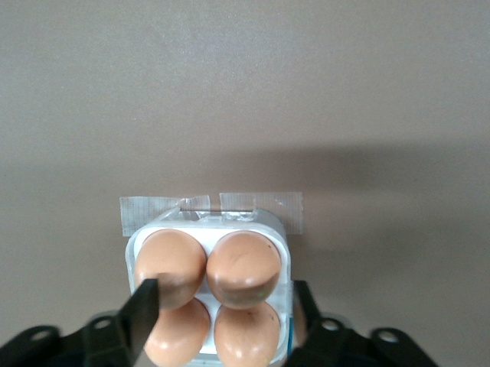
- Where does the brown egg near (x=171, y=256) sit laterally compared with the fingertips?
A: right by 1.3 in
B: left by 1.3 in
- B
- How much approach distance remains between the fingertips and the brown egg near (x=171, y=256) (inches)?
- 0.3 in
- What up/down adjustment of the end effector, in its own frame, centers it on the brown egg near (x=171, y=256) (inches)?
- up by 0.7 in
